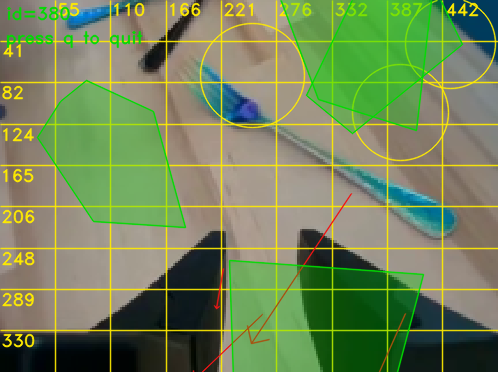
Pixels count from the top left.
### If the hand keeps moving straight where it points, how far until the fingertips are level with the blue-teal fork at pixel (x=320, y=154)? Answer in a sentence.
The approach-axis offset between the TCP and the blue-teal fork at pixel (x=320, y=154) is 15.9cm.

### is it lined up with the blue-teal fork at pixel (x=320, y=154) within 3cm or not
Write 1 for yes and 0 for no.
0

